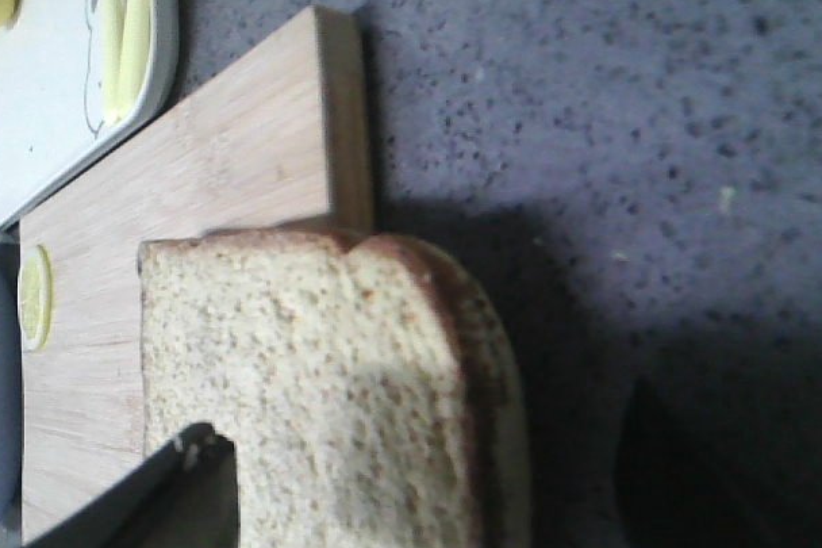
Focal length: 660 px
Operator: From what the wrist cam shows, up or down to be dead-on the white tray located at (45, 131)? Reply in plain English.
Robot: That's a move up.
